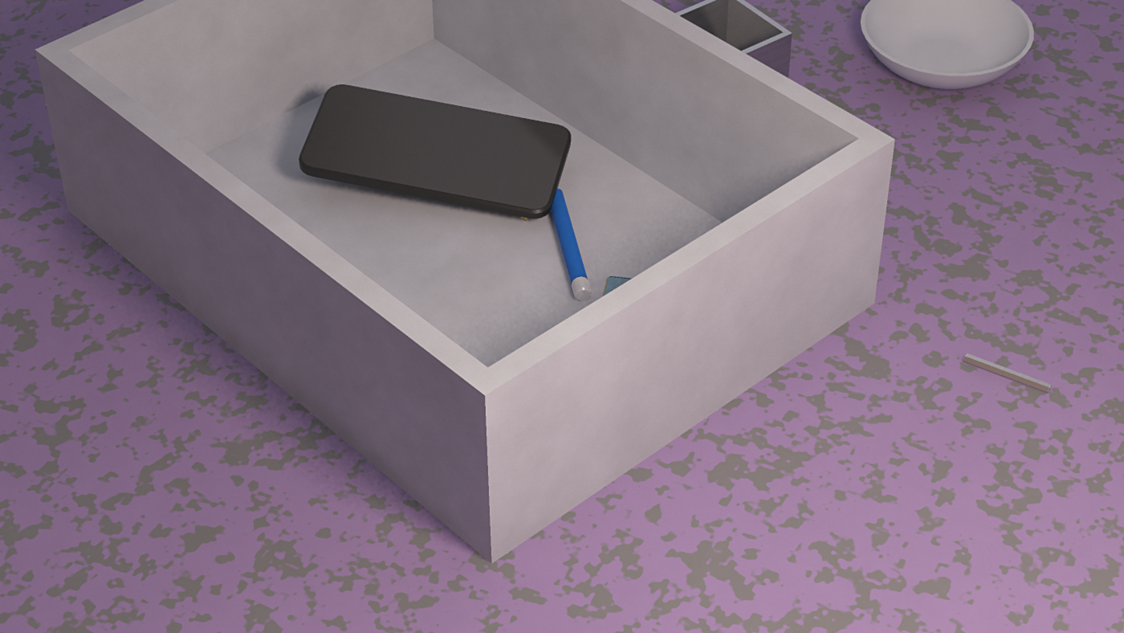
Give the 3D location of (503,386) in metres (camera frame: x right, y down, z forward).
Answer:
(-0.028, 0.034, 1.015)

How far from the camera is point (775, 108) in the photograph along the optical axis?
1.202 meters

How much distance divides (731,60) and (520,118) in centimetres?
16.7

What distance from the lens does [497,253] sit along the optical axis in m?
1.270

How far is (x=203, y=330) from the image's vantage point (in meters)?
1.224

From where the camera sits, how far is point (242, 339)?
1.197 meters

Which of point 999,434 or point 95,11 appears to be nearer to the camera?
point 999,434

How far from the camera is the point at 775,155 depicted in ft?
4.011

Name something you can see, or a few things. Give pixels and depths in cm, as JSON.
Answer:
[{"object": "phone", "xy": [436, 151], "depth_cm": 130.6}, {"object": "pen", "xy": [570, 248], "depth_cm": 125.7}]

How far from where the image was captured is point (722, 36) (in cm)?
143.0

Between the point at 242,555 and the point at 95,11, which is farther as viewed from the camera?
the point at 95,11

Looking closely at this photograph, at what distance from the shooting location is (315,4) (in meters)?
1.349

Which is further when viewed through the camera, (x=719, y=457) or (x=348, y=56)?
(x=348, y=56)

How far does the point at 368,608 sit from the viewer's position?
1.065 meters

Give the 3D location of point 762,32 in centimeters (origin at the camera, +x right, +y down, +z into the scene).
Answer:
(13.3, -18.9, 139.6)

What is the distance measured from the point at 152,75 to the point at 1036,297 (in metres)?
0.549

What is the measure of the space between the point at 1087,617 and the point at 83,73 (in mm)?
632

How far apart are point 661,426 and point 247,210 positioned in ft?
0.822
